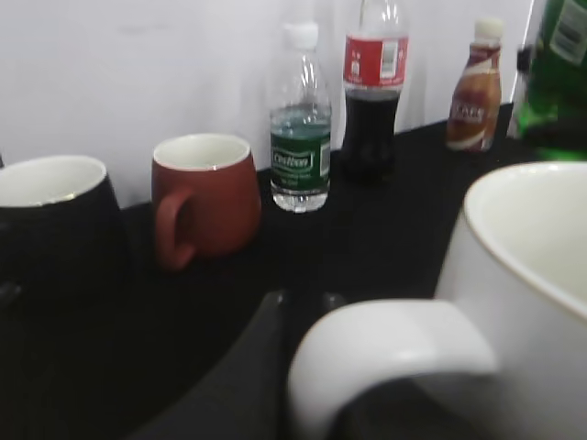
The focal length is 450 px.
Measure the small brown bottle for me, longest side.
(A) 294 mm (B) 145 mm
(B)
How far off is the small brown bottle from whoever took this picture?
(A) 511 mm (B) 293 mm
(A)
